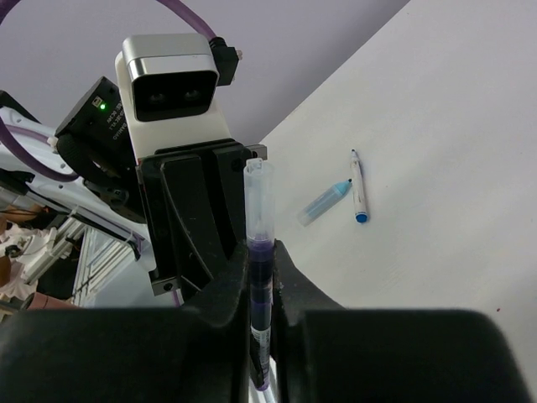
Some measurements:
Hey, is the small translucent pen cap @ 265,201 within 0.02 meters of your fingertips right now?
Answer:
No.
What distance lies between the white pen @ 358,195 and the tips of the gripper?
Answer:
346 millimeters.
